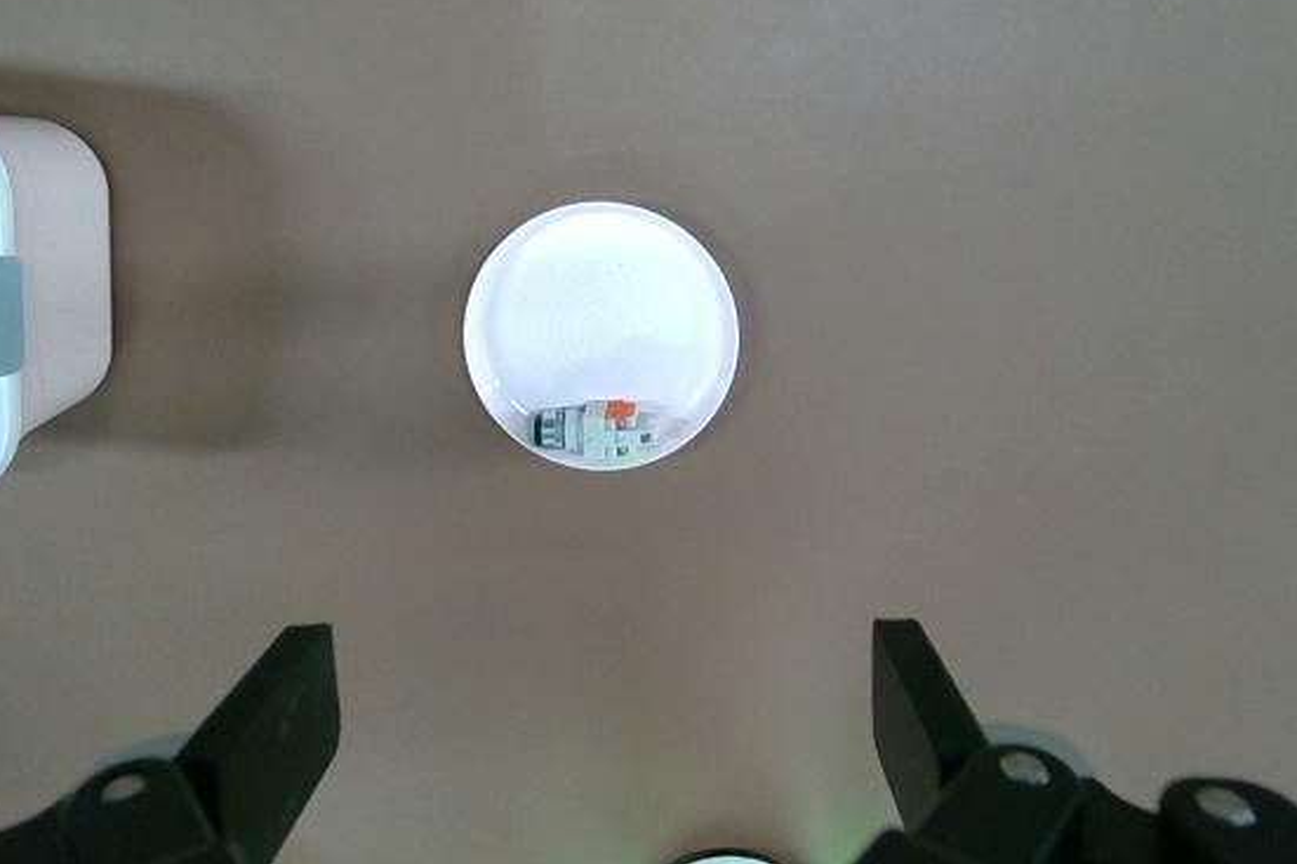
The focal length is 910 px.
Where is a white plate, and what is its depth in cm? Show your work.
Location: (599, 302)
Endpoints: (464, 336), (737, 336)
Span in the image = 737 - 464 = 273 px
Physical span ~ 18.3 cm
Distance from the camera = focal length * physical span / span in the image = 910 * 18.3 / 273 = 61.0 cm
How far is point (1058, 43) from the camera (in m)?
0.583
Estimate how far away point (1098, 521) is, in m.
0.645
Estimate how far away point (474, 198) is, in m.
0.612
